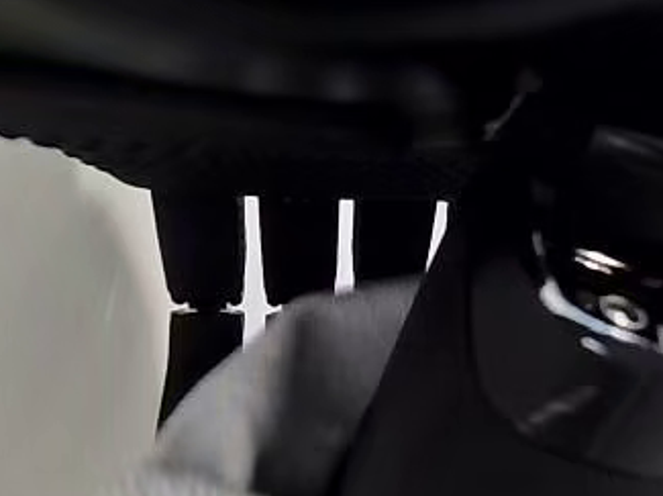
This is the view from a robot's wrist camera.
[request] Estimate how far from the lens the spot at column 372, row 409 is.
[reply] Roughly 7.8 centimeters.
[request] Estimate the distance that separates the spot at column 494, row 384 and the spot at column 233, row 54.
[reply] Roughly 4.0 centimeters.
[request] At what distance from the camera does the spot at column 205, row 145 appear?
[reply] Roughly 7.2 centimeters.
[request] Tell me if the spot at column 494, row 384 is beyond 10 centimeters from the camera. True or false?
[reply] False.
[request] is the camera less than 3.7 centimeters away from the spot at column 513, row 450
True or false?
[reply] False.
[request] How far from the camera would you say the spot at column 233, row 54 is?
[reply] Roughly 5.8 centimeters.
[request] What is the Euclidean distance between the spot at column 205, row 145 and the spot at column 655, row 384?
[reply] Roughly 5.3 centimeters.
